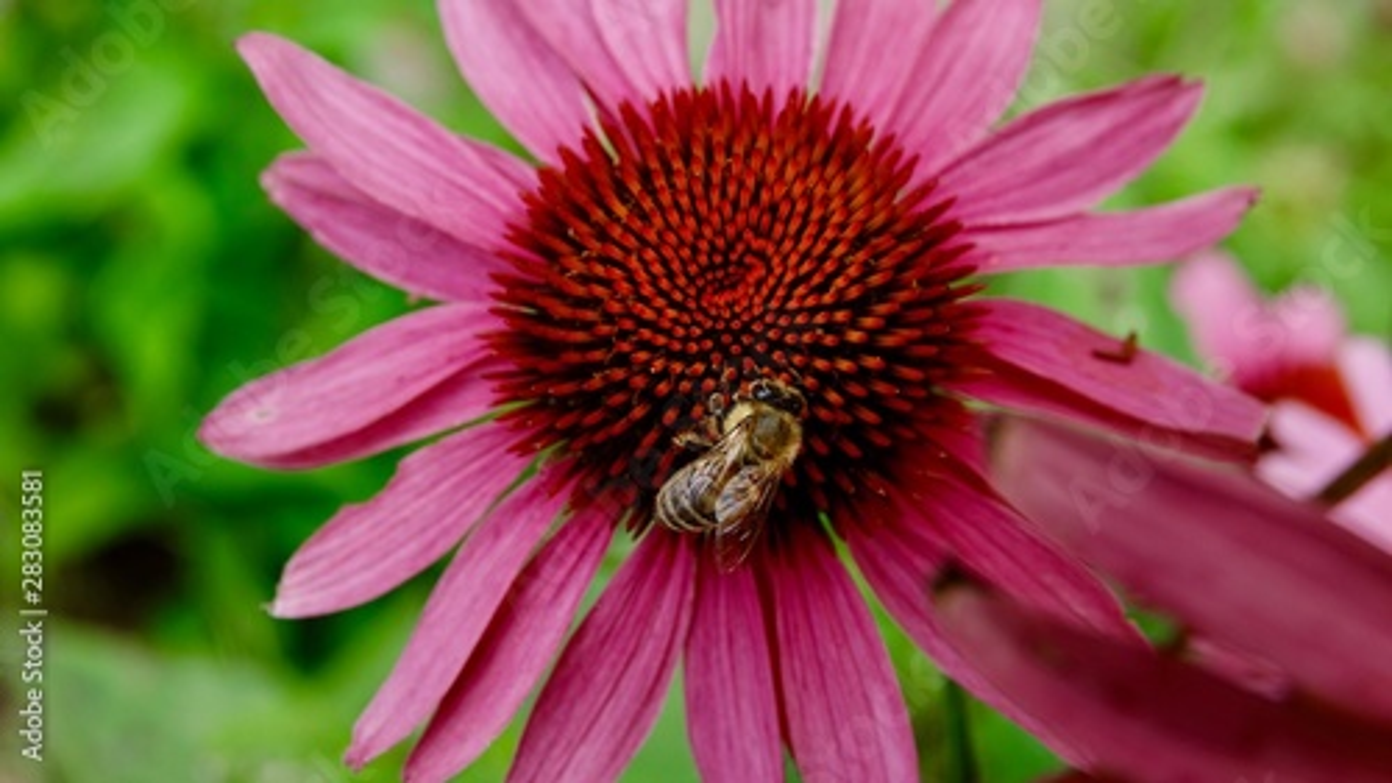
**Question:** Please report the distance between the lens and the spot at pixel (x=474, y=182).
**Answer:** 7.6 inches

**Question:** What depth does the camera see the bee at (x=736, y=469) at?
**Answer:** 6.9 inches

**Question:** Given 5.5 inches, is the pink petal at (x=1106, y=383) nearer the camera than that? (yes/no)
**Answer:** no

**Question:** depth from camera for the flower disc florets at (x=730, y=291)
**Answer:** 7.1 inches

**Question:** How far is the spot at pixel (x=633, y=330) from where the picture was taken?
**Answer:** 7.2 inches

